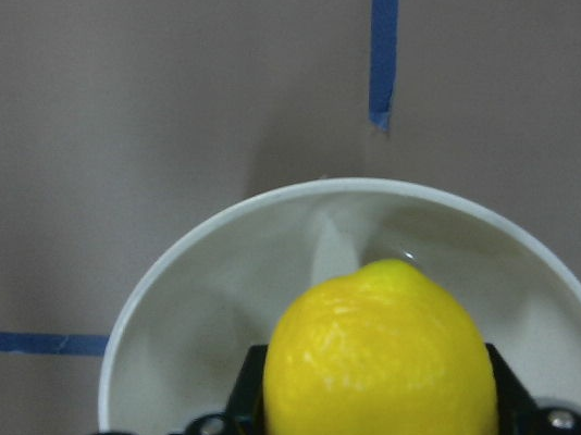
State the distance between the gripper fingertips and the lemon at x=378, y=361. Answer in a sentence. The lemon at x=378, y=361 sits 38 mm from the gripper's fingertips.
